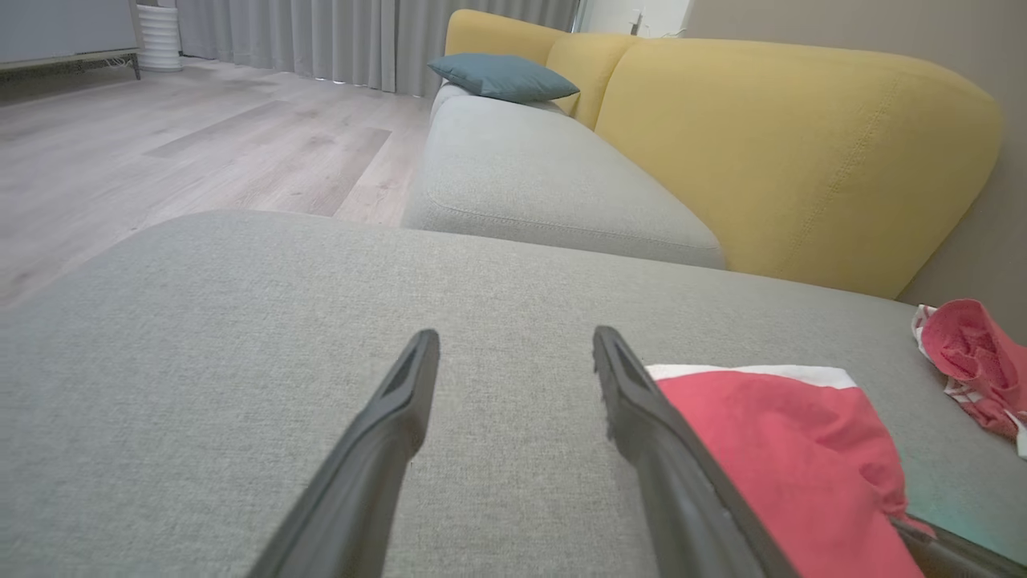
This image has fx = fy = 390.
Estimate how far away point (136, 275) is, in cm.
27.4
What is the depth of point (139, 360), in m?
0.21
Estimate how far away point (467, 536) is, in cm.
16.8
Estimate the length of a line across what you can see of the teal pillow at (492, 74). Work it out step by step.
Actual span ≈ 64.8 cm
Edges: (428, 65), (578, 88)
Apparent span = √((578 - 428)² + (88 - 65)²) = 152 px
